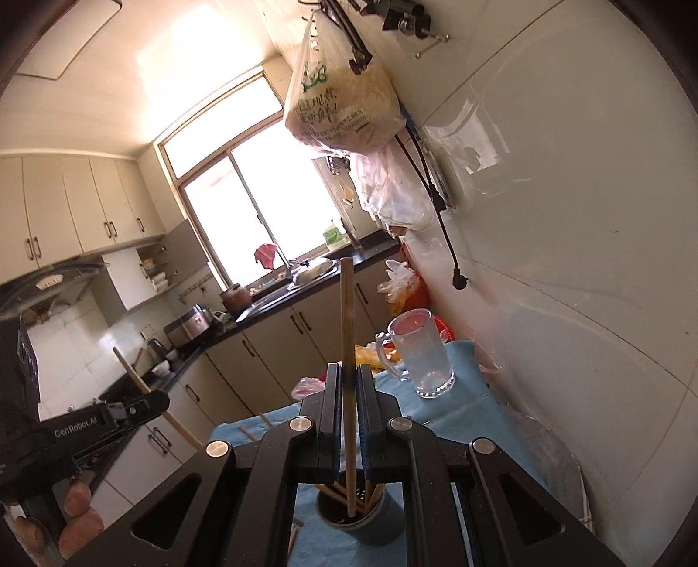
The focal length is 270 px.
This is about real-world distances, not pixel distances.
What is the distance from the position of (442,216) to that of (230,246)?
1899mm

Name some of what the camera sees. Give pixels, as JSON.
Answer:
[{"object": "grey cup", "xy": [359, 518]}, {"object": "clear mug", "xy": [420, 357]}, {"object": "chopstick", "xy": [347, 322]}]

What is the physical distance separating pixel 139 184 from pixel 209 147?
0.714 meters

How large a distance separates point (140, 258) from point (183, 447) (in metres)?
1.567

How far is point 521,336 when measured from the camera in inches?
16.98

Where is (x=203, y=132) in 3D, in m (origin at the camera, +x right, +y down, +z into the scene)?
(-1.206, -1.458, 1.732)

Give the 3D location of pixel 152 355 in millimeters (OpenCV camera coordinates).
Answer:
(-1447, 404, 1624)

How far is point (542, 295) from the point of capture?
0.310 meters

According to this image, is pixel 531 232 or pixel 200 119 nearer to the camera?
pixel 531 232

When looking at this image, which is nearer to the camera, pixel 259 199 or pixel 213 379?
pixel 213 379

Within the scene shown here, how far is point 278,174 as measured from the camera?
186.8cm

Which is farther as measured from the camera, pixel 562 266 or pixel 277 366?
pixel 277 366

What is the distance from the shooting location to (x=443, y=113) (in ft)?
1.035

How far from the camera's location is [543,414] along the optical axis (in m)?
0.403

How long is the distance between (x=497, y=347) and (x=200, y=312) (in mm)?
1774

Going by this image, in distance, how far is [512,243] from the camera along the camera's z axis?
0.337m

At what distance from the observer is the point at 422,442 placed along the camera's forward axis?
0.072m

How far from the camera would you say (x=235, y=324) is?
5.379ft
